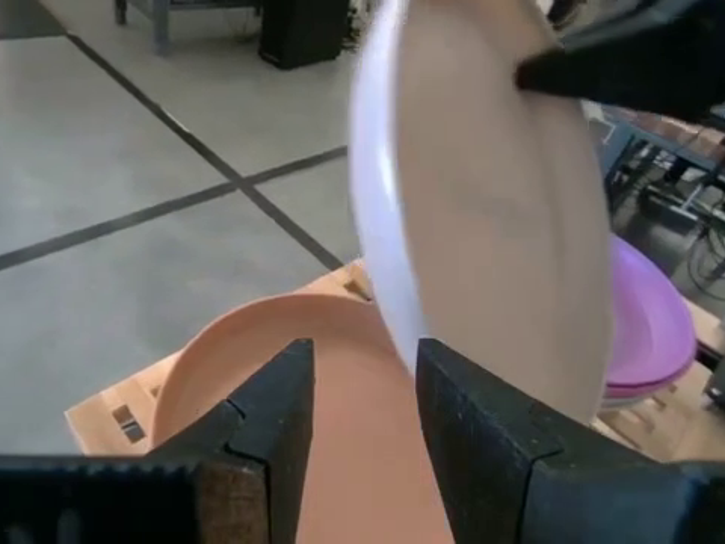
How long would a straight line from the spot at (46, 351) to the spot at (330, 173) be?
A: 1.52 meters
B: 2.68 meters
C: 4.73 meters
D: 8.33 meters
A
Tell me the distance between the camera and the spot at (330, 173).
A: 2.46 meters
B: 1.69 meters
A
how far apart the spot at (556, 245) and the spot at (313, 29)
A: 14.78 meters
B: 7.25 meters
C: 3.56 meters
C
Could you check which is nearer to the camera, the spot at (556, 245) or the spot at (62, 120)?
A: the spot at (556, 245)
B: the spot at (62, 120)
A
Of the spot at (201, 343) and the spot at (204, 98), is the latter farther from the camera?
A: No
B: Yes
B
